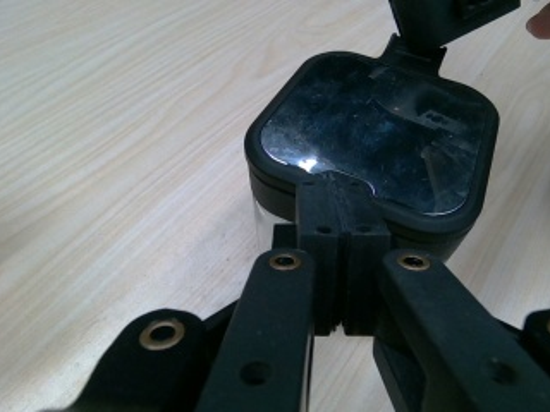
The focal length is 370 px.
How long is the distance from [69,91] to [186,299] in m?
0.193

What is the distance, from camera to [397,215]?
0.092 meters

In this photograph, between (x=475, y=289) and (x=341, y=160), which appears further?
(x=475, y=289)

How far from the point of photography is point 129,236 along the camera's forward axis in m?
0.202

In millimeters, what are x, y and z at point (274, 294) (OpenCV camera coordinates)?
(0, 16, 66)

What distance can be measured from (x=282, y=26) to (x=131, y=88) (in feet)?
0.479

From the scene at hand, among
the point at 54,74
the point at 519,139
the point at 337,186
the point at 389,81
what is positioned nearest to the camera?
the point at 337,186

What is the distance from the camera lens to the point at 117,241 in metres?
0.200

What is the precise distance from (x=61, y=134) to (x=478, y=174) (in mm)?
248

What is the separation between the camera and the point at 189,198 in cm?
21.7

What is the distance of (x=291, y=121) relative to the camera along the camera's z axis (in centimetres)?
11.2

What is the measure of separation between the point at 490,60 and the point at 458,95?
22.3cm

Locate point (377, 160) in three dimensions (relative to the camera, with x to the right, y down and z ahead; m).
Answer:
(0.029, -0.013, 0.102)

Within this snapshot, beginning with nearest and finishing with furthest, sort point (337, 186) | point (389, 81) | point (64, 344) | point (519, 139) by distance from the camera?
1. point (337, 186)
2. point (389, 81)
3. point (64, 344)
4. point (519, 139)

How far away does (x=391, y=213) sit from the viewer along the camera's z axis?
0.092 metres

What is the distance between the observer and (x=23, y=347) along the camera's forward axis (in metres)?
0.168

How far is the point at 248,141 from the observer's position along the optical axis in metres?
0.110

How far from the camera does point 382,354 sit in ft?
0.252

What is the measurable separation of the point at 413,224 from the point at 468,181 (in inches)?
1.09

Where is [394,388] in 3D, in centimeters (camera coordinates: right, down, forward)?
(2.3, 3.6, 7.1)

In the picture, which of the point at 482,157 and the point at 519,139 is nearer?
the point at 482,157

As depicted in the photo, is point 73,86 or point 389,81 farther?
point 73,86

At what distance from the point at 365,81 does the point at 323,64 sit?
1.8 cm
